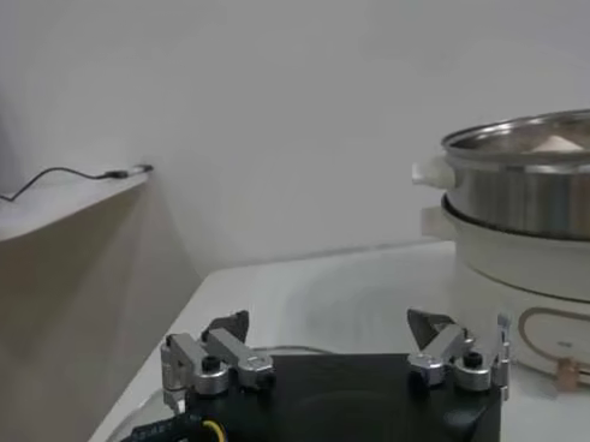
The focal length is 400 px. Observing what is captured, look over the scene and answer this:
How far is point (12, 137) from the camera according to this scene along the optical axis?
76.9 centimetres

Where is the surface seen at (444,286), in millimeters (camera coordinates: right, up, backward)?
(217, -95, -566)

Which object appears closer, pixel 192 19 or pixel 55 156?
pixel 192 19

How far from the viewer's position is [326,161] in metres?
0.71

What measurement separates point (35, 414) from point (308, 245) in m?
0.81

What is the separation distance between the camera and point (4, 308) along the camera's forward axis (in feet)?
2.90

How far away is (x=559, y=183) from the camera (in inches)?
11.81

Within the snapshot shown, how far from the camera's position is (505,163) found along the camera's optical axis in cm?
32.8

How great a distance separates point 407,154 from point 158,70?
46.5 centimetres

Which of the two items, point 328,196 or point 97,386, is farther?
point 97,386

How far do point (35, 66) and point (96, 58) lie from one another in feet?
0.39

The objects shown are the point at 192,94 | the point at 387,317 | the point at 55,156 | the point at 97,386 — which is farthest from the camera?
the point at 97,386

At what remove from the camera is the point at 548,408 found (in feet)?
1.09

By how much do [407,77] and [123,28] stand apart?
496 millimetres

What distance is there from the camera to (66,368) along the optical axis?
0.91 metres

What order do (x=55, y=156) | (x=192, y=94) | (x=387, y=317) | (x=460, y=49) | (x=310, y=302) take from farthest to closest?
(x=55, y=156) > (x=192, y=94) > (x=460, y=49) > (x=310, y=302) > (x=387, y=317)

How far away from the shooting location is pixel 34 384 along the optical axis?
93.8cm

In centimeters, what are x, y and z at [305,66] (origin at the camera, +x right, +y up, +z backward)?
(1.9, 26.2, -67.2)

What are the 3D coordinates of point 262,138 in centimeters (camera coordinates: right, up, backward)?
(-5.8, 14.8, -71.5)

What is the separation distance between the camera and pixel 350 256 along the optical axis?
2.395ft

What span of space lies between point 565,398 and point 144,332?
0.78 metres

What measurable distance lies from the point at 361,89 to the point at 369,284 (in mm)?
328

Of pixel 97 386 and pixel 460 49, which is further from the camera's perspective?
pixel 97 386
